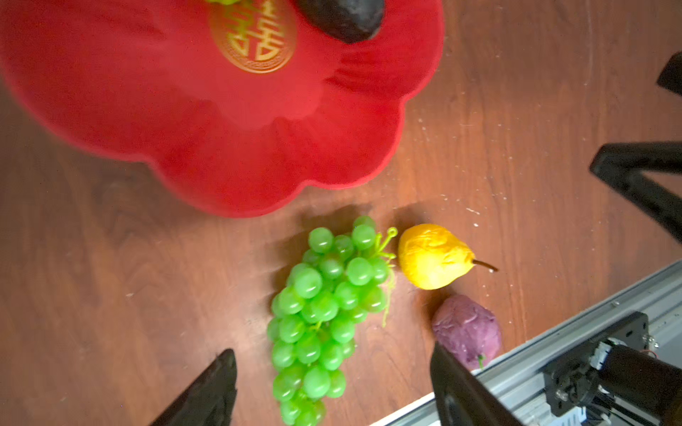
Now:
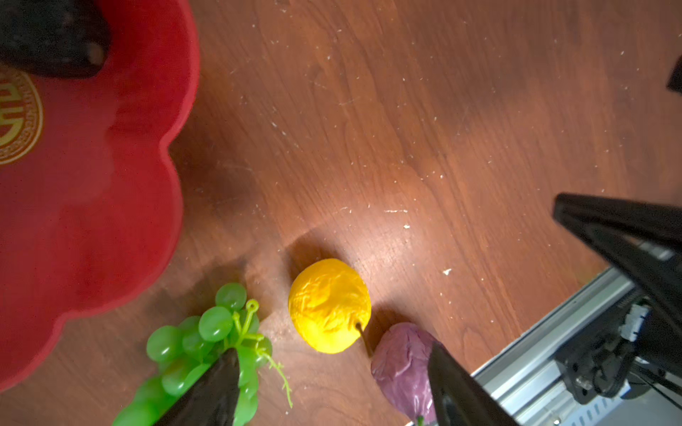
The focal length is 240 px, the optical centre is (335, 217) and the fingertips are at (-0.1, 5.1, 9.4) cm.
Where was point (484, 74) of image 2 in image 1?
[543, 141]
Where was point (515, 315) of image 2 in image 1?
[525, 323]
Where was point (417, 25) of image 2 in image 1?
[514, 95]
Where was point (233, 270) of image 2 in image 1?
[360, 210]
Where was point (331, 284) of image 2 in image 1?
[448, 234]
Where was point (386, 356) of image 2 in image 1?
[454, 310]
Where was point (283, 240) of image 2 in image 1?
[399, 201]
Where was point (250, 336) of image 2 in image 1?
[384, 254]
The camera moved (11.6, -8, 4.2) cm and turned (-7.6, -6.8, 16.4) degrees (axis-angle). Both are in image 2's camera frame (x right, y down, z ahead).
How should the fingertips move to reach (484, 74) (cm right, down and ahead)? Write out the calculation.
Same point in image 1: (543, 141)
Lens distortion: small
With the camera's turn undone = (543, 141) rotated by (7.6, 6.8, -16.4) degrees = (575, 19)
Shift in x = 575 - 484 = 91 px
Pixels from centre = 575 - 335 = 240 px
Depth = (focal length * move right - pixels from centre * move ahead) / shift = (240 * 11.6 - 240 * 4.2) / 91 = (2784 - 1008) / 91 = 1776 / 91 = 19.5 cm
Right of the camera: about 12.1 cm
Down from the camera: about -11.0 cm
From the fingertips = (right, down, depth) - fingertips = (12.1, -11.0, 19.5) - (-0.1, 5.1, 9.4) = (12.2, -16.1, 10.1) cm
Between the fingers? no
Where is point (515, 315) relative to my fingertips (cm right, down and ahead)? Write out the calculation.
Same point in image 1: (525, 323)
Lens distortion: small
With the camera's turn undone = (525, 323) rotated by (7.6, 6.8, -16.4) degrees = (588, 232)
Shift in y = 232 - 315 = -83 px
Pixels from centre = 232 - 217 = 15 px
Depth = (focal length * move down - pixels from centre * move ahead) / shift = (240 * (-8) - 15 * 4.2) / (-83) = (-1920 - 63) / (-83) = -1983 / (-83) = 23.9 cm
Right of the camera: about 18.0 cm
Down from the camera: about 9.1 cm
From the fingertips = (right, down, depth) - fingertips = (18.0, 9.1, 23.9) - (-0.1, 5.1, 9.4) = (18.1, 4.0, 14.5) cm
Between the fingers? no
